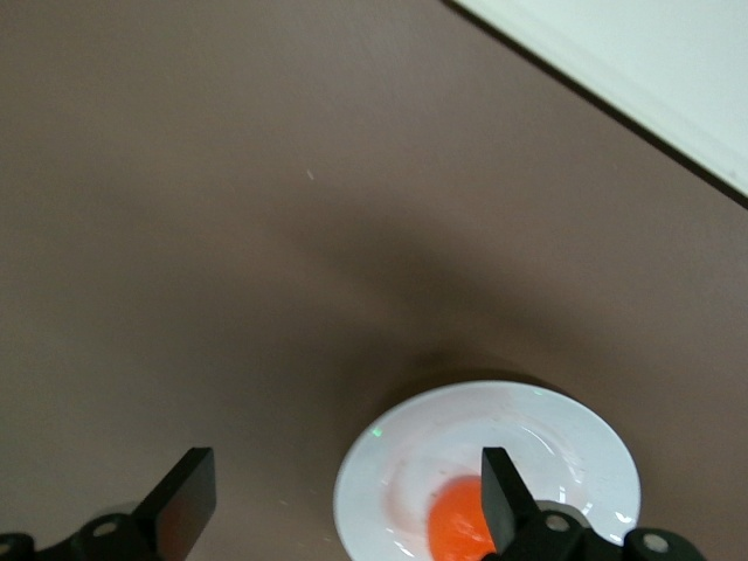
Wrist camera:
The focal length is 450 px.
The distance from the camera to the plate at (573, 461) is 32.8 cm.
Relative to the gripper, the plate is on the right.
To point straight at the plate, the robot's hand shifts in its camera picture down.
